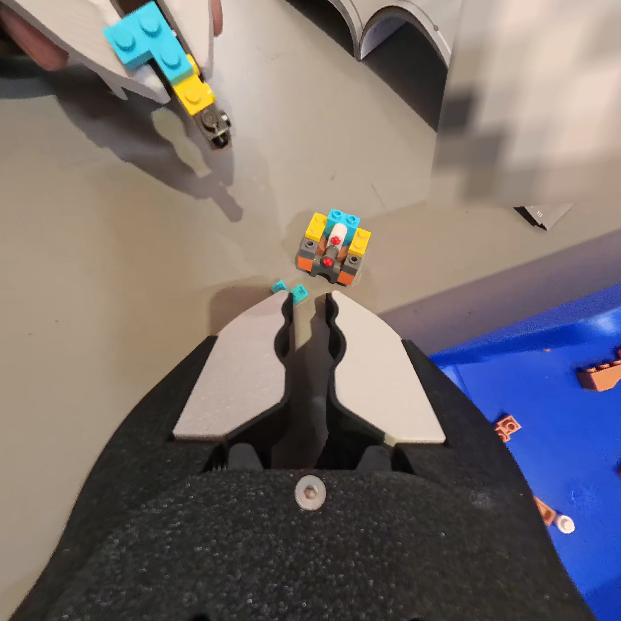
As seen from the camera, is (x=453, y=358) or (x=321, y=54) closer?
(x=453, y=358)

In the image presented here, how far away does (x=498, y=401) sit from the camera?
0.472 ft

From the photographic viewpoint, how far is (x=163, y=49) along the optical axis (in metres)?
0.071

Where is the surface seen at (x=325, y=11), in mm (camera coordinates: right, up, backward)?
(11, 215, -187)

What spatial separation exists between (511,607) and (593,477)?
163mm

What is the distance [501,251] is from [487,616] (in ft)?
0.572

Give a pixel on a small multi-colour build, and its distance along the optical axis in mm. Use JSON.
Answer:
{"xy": [332, 248], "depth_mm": 135}

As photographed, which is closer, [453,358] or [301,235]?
[453,358]

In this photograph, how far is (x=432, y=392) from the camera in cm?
7.6

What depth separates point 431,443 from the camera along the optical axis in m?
0.063

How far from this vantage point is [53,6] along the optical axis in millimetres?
71

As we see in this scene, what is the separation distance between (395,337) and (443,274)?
8.5cm

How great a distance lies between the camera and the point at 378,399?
0.073 metres

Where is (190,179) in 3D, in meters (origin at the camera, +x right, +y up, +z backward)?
(-0.075, 0.081, -0.163)

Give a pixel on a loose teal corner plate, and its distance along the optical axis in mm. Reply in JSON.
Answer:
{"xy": [300, 294], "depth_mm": 150}

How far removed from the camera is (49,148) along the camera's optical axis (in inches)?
6.40

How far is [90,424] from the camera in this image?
137 millimetres

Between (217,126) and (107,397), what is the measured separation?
14.3cm
